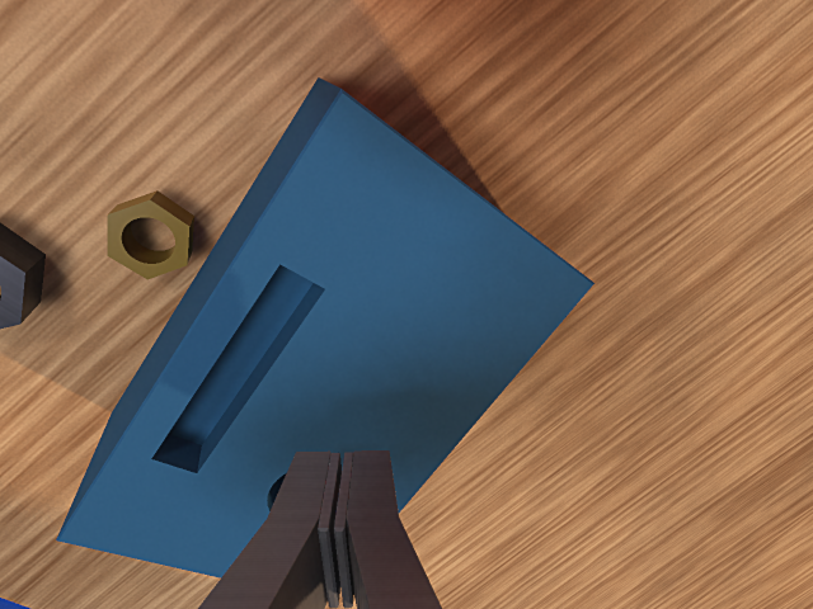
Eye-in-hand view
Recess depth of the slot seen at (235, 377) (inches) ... 0.4 inches
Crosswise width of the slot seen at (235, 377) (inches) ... 0.4 inches
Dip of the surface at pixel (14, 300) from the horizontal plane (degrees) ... 0°
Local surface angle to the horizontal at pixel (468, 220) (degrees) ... 0°
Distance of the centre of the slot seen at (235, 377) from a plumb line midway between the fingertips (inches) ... 1.1 inches
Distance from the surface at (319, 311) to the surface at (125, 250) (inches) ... 2.4 inches
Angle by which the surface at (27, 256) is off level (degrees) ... 90°
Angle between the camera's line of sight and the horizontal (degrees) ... 60°
